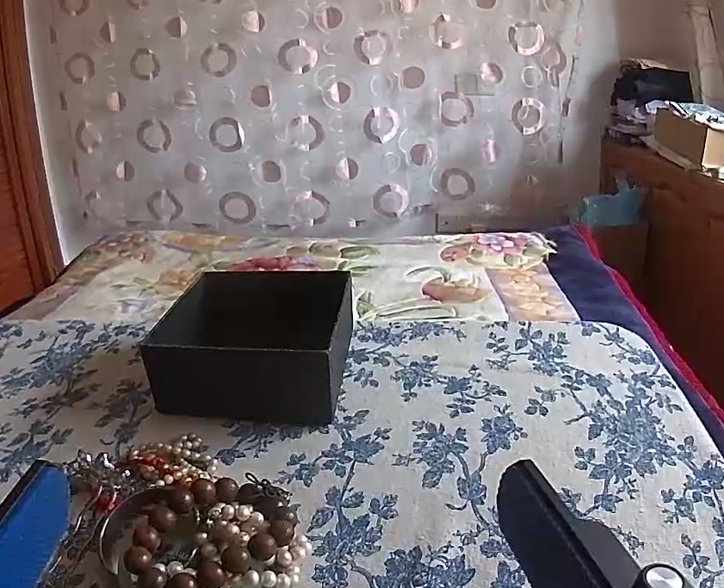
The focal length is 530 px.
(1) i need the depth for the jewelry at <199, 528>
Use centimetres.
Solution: 23.3 centimetres.
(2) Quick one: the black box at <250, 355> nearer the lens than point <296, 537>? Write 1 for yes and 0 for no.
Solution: 0
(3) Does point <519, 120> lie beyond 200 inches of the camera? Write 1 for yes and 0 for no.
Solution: 0
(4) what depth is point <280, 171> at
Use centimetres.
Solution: 216.5 centimetres.
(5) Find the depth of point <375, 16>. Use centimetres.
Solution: 191.5 centimetres.
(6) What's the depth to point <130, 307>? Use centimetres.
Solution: 114.9 centimetres.
